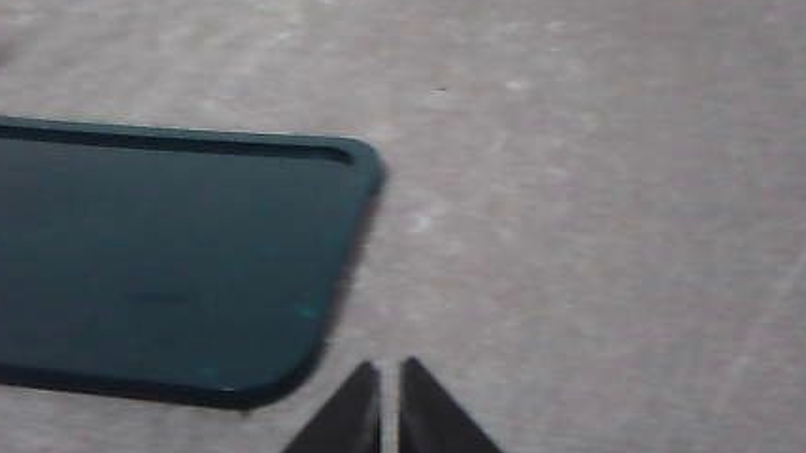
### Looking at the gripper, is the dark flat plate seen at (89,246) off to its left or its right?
Left.

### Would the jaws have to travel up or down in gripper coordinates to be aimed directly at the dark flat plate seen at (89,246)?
Down.

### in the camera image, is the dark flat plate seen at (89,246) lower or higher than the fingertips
Higher.

